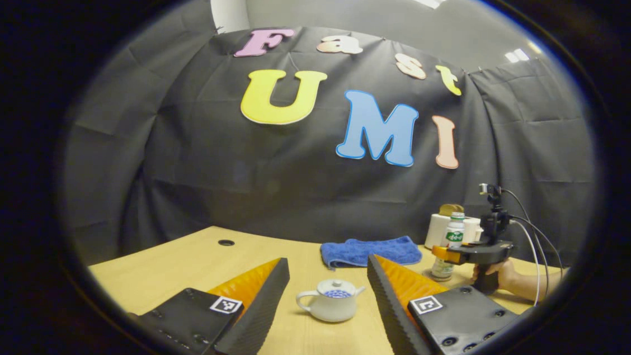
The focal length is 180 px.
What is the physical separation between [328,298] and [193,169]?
0.734 m

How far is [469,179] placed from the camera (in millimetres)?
718

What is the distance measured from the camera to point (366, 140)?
0.690 metres

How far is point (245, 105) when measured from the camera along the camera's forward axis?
2.137ft

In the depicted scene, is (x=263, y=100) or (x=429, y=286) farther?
(x=263, y=100)

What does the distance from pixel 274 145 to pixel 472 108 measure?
117.2 centimetres

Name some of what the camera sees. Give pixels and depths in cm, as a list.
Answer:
- table (192,262): 34.6 cm
- teapot (332,300): 21.6 cm

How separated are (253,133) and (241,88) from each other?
26.2 cm

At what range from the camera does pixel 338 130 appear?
2.225 ft

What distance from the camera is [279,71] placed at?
663mm

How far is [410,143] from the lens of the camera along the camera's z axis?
0.701m

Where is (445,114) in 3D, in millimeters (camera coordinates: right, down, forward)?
(662, -380, 709)

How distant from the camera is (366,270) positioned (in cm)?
44.6

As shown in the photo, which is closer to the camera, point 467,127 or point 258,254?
point 258,254

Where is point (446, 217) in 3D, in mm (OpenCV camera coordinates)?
(492, 172, 537)

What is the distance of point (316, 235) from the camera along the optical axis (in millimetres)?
706

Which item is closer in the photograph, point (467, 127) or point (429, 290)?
point (429, 290)

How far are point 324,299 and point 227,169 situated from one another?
2.051 ft
